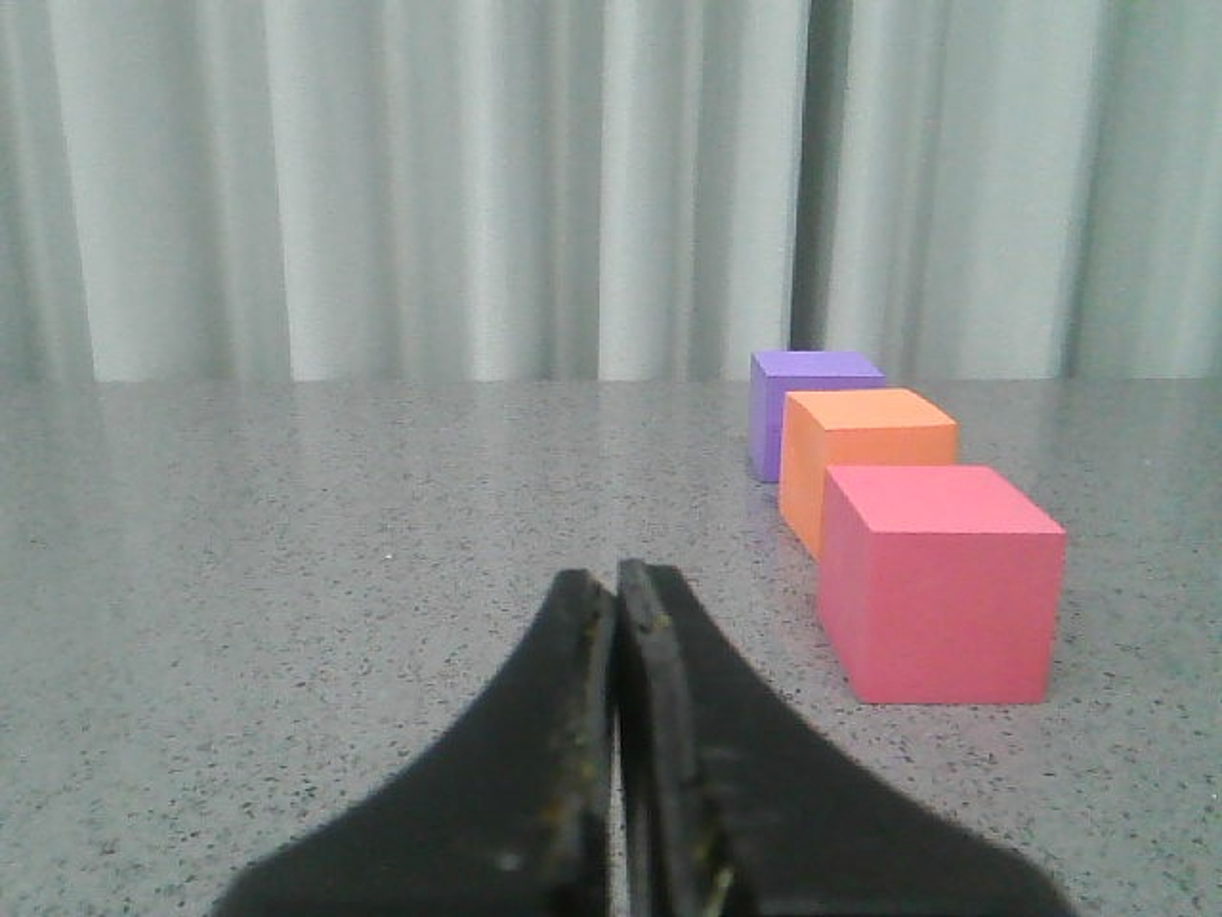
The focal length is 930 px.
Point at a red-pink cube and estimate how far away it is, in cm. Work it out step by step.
Pixel: (940, 564)
Opposite edges: (820, 584), (1060, 584)
Apparent size = 1060 - 820 = 240 px
Actual size ≈ 8.1 cm
Distance from the camera = focal length × actual size / apparent size = 930 × 8.1 / 240 = 31.4 cm
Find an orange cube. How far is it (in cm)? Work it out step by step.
Pixel: (871, 425)
Opposite edges: (779, 491), (917, 396)
Apparent size = √((917 - 779)² + (491 - 396)²) = 168 px
Actual size ≈ 7.6 cm
Distance from the camera = focal length × actual size / apparent size = 930 × 7.6 / 168 = 42.1 cm
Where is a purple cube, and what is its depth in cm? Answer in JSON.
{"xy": [778, 371], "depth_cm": 48.8}
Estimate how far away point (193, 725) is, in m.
0.290
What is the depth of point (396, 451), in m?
0.544
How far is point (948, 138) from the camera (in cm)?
71.0
